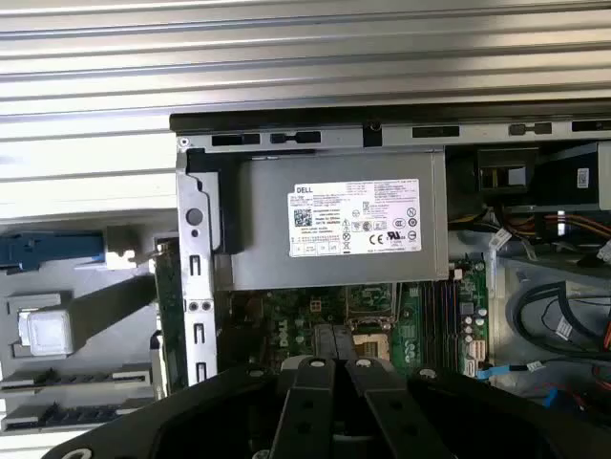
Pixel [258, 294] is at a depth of 34.5 centimeters.
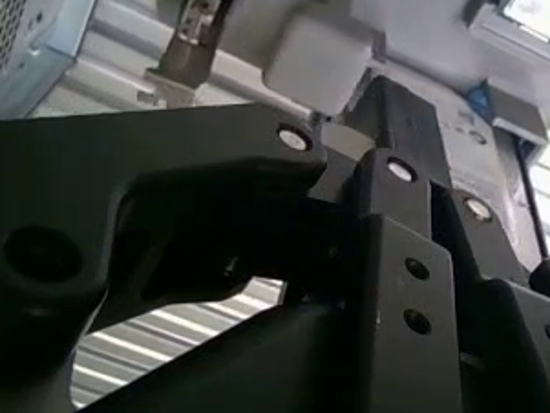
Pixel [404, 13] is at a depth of 35.1 centimeters.
